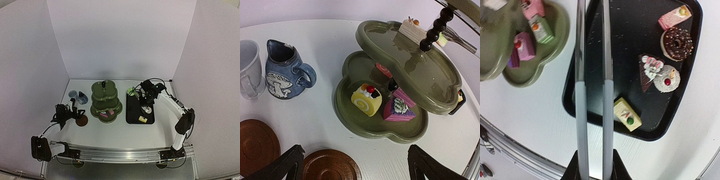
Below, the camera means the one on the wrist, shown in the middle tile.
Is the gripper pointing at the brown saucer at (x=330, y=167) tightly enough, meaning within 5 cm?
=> no
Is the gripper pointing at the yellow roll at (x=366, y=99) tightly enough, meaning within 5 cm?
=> yes
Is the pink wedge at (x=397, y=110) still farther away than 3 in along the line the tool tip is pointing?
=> yes
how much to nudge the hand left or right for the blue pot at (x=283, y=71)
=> 4.8 in to the left
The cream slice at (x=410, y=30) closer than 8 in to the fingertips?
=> no
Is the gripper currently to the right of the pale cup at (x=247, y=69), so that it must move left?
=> yes
